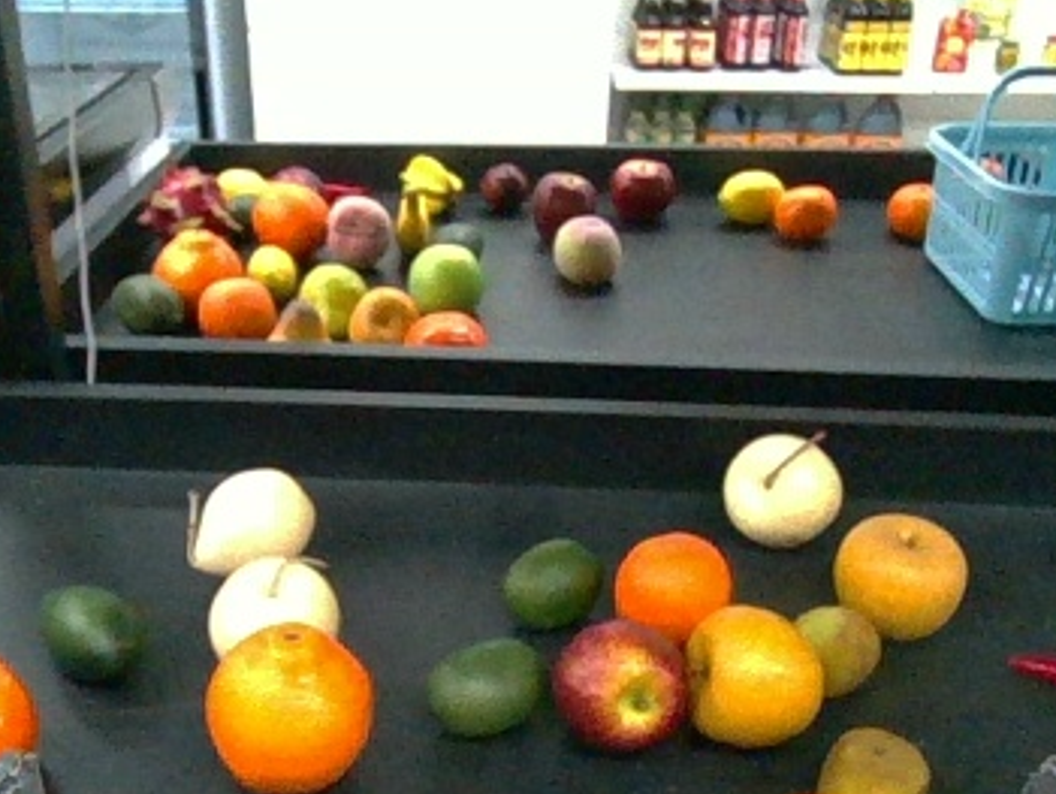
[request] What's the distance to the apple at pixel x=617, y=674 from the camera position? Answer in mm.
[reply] Roughly 713 mm from the viewpoint.
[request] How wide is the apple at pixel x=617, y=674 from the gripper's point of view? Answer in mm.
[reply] I'd estimate 79 mm.
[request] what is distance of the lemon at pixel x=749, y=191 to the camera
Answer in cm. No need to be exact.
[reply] Looks like 161 cm.
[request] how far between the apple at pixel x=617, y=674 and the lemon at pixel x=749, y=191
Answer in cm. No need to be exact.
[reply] Roughly 109 cm in a straight line.
